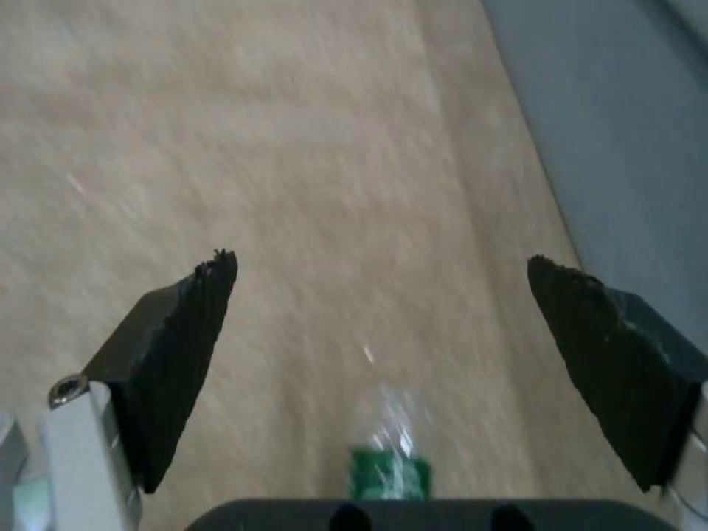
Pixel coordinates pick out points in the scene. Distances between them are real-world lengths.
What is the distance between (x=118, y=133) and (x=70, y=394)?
0.417 meters

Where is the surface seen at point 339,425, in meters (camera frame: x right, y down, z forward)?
(-0.012, 0.099, 0.301)

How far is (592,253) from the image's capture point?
1.251 ft

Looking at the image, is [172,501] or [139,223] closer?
[172,501]

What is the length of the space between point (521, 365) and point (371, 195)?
20.8cm

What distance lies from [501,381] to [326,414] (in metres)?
0.168

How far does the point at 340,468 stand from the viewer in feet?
0.943

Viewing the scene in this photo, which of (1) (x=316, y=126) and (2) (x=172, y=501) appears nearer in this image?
(2) (x=172, y=501)

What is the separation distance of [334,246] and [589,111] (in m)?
0.297

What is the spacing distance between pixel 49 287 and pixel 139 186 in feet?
0.350

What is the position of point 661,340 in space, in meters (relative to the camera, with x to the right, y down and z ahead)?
(0.068, 0.012, 0.079)

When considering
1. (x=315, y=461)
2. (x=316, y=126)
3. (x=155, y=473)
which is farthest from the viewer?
(x=316, y=126)

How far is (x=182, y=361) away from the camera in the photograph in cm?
9.2

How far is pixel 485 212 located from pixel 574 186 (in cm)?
9.9

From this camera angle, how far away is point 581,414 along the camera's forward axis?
339 mm

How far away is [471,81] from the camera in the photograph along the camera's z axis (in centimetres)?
54.4

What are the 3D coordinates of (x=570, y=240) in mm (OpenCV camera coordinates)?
(258, -24, 427)

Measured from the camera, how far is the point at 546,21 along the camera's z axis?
0.458m

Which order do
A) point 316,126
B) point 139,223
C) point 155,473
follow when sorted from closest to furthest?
1. point 155,473
2. point 139,223
3. point 316,126

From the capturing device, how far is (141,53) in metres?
0.469

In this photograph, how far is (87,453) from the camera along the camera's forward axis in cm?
6.3

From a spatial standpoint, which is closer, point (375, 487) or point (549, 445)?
point (375, 487)

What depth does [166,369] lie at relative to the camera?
0.085 m
